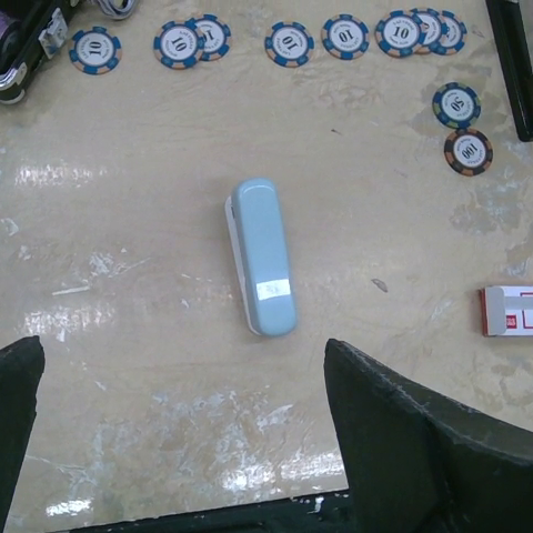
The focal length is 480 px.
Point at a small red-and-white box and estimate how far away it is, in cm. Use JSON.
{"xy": [526, 311], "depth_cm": 35.0}
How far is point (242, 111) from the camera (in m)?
0.372
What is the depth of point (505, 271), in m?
0.369
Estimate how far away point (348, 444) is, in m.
0.124
